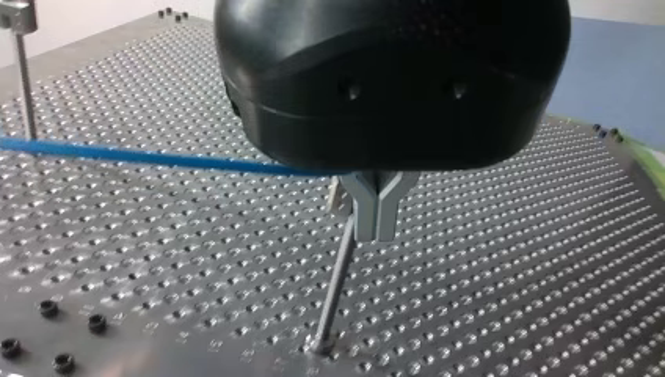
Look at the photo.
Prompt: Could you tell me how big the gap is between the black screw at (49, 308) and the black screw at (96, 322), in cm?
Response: 1.9

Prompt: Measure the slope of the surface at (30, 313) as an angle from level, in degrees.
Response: 0

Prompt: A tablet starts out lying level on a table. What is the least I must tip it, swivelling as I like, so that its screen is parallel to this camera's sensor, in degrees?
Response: 59

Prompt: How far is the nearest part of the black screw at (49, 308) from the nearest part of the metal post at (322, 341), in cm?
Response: 14.7

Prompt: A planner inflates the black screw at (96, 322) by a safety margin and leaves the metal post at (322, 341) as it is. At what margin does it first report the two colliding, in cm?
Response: 11.9

